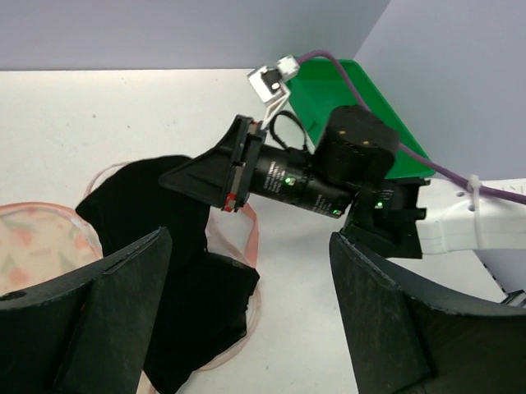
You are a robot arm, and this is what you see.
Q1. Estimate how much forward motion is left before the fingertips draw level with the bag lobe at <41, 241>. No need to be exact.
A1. 14 cm

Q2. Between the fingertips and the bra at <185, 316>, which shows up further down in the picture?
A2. the bra at <185, 316>

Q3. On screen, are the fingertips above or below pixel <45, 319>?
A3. above

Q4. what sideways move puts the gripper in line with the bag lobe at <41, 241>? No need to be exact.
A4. left by 28 cm

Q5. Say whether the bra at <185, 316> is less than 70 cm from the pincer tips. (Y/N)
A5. Y

